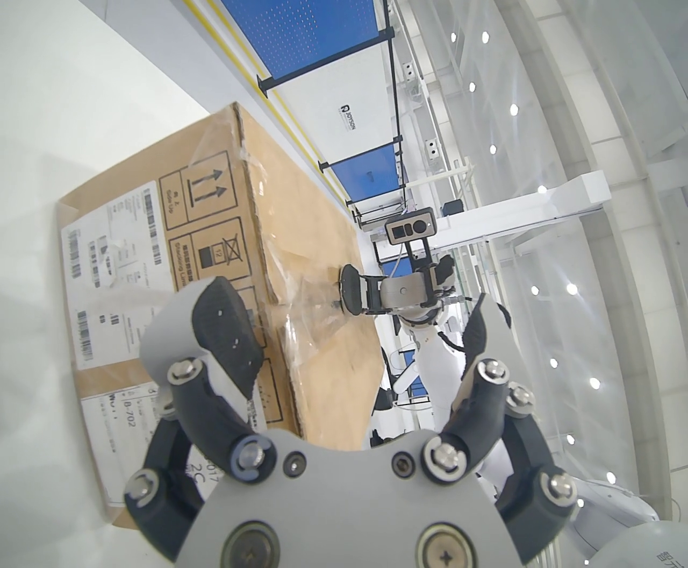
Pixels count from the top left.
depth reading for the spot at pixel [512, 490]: 6.3 cm
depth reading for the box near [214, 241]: 13.1 cm
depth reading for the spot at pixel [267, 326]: 12.8 cm
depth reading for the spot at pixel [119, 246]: 14.8 cm
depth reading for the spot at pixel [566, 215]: 399.8 cm
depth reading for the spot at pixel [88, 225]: 15.4 cm
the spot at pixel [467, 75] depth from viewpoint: 563.3 cm
